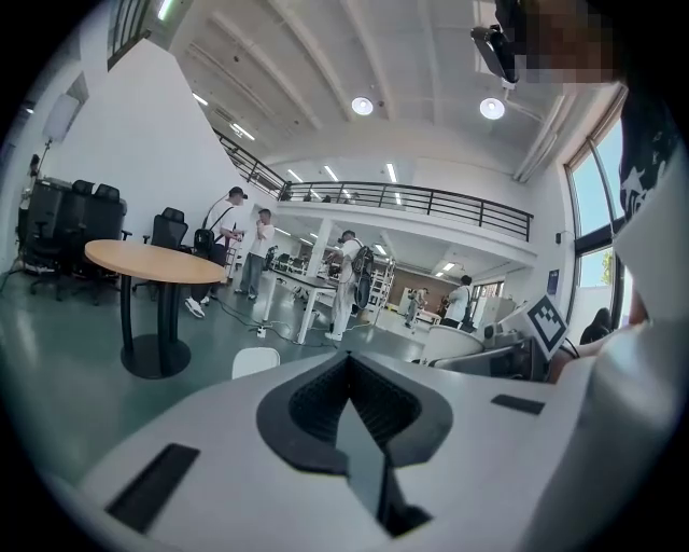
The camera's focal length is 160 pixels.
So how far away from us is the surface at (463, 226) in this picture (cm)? 283 centimetres
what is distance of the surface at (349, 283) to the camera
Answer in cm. 209 centimetres
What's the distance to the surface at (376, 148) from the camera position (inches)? 162 inches
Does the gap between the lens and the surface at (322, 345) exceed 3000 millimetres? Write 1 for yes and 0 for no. 0
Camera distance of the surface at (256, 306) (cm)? 243 centimetres
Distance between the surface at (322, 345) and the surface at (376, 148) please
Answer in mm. 5325 millimetres
